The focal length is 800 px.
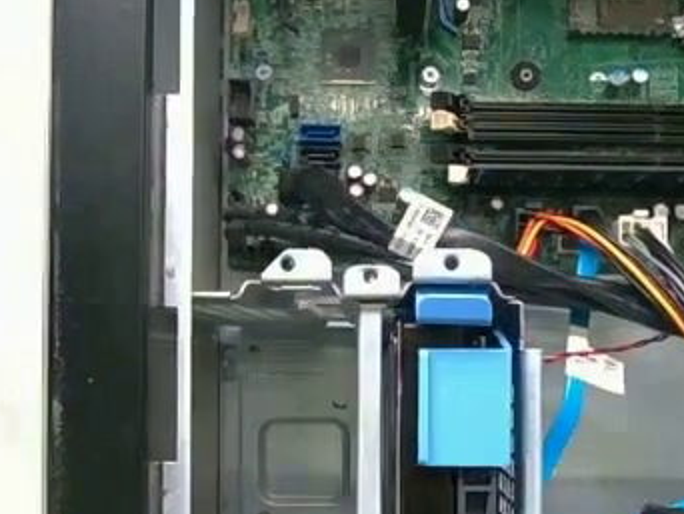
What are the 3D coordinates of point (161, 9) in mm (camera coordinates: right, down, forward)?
(-37, -51, 172)

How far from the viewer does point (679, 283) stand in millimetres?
262

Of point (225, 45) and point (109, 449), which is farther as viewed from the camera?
point (225, 45)

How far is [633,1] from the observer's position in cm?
32.5

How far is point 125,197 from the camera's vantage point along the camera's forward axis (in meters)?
0.16

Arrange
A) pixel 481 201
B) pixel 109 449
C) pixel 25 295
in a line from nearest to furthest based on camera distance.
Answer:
pixel 109 449
pixel 481 201
pixel 25 295

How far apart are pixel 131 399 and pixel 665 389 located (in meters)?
0.24

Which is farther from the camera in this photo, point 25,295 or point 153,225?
point 25,295

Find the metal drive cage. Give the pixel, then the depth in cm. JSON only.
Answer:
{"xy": [371, 497], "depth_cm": 17.3}

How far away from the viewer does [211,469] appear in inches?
12.03

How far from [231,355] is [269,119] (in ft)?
0.32

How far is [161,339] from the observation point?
0.16 metres

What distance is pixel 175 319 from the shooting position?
166mm

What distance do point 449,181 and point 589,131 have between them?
0.207 feet

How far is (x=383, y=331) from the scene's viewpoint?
0.18 m

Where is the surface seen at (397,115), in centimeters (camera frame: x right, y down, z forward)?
(2.2, -5.6, 32.4)

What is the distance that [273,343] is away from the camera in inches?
12.93

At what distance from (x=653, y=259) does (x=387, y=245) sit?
96 millimetres
